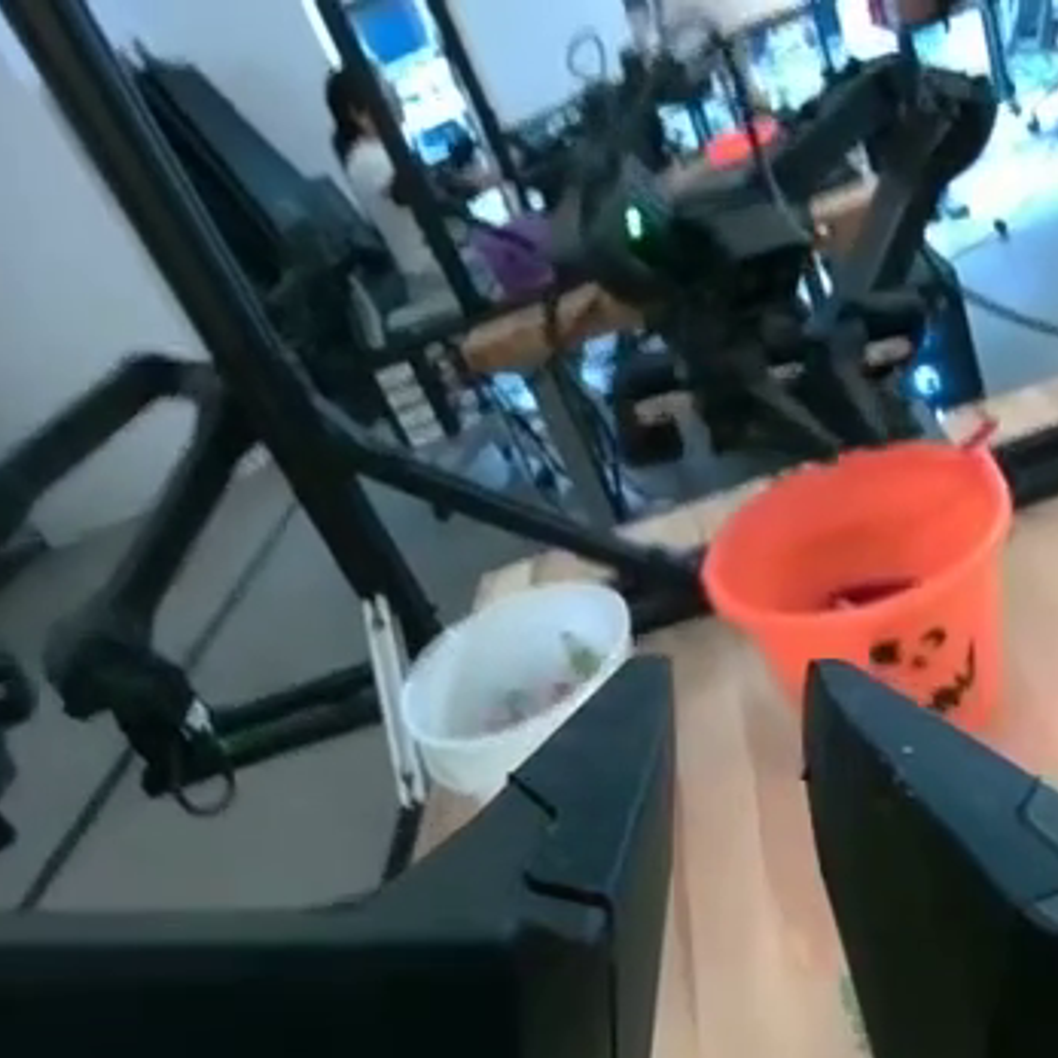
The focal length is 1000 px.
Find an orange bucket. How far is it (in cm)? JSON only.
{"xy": [852, 559], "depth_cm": 62.5}
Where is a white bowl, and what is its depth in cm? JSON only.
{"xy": [501, 654], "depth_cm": 65.4}
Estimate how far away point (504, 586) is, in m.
0.926
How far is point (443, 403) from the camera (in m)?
2.344
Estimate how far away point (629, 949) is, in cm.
7.1
